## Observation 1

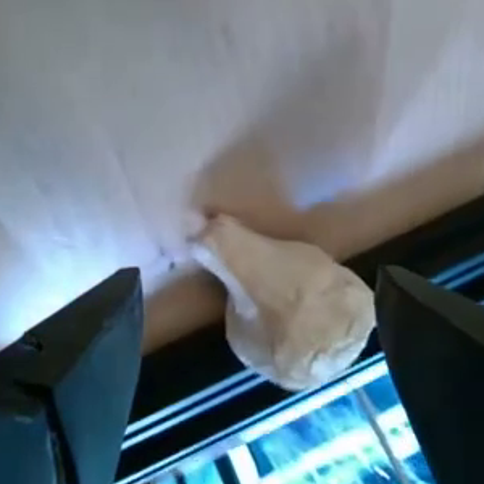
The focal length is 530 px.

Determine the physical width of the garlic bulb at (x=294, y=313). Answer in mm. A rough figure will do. 40 millimeters.
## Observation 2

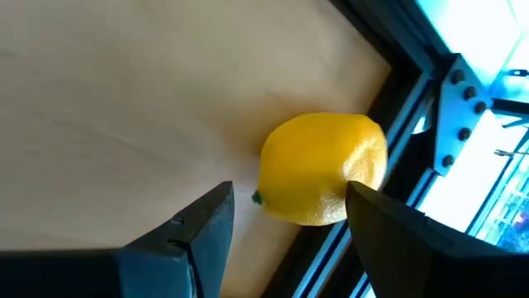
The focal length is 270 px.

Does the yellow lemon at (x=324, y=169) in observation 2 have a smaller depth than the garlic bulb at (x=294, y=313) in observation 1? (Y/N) Y.
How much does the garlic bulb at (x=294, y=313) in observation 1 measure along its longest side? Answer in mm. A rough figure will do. 57 millimeters.
